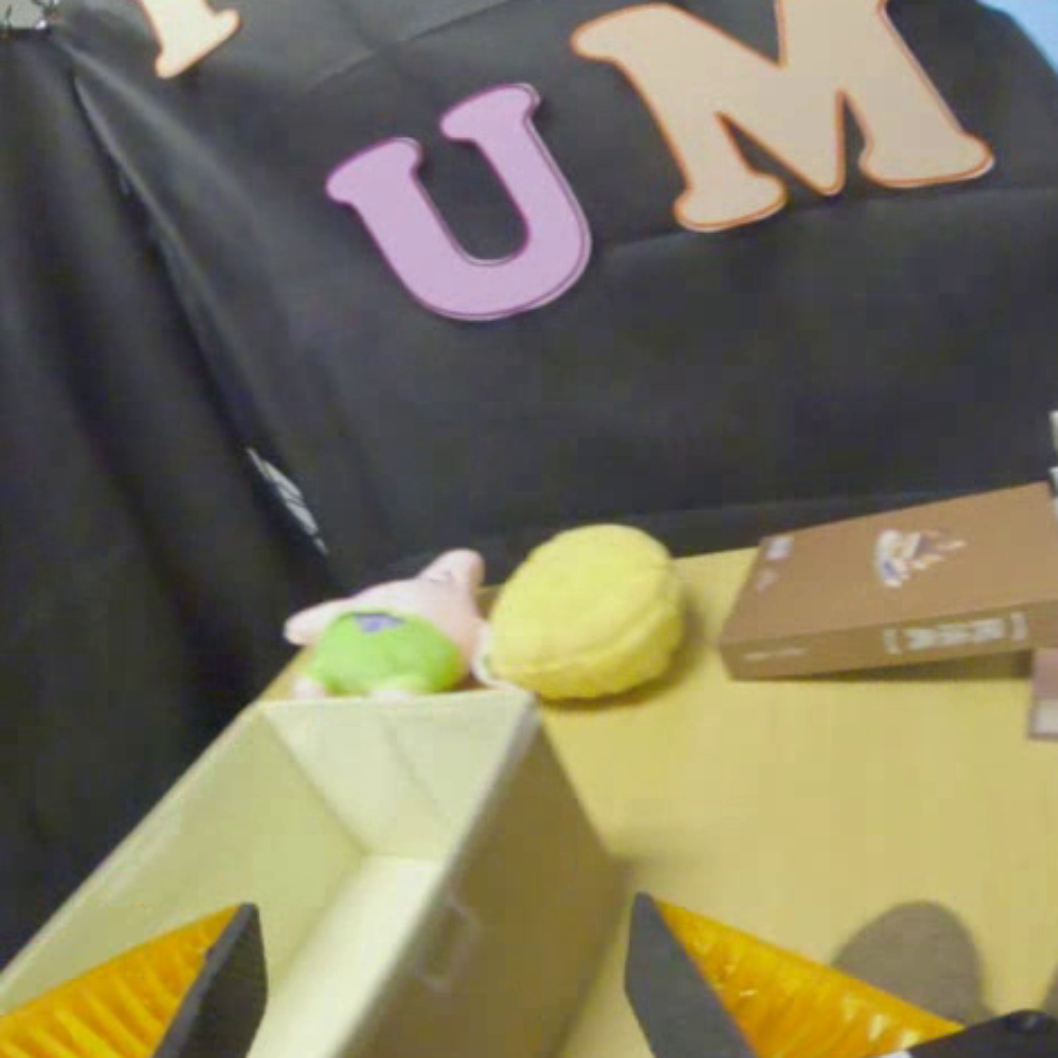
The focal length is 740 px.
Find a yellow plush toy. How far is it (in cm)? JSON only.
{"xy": [587, 607], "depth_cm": 55.2}
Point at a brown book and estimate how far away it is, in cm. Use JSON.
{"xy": [930, 580], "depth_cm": 44.6}
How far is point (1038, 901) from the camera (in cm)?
26.5
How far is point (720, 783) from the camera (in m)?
0.456
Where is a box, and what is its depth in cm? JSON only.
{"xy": [377, 817], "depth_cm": 46.7}
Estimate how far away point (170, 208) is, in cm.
89.2
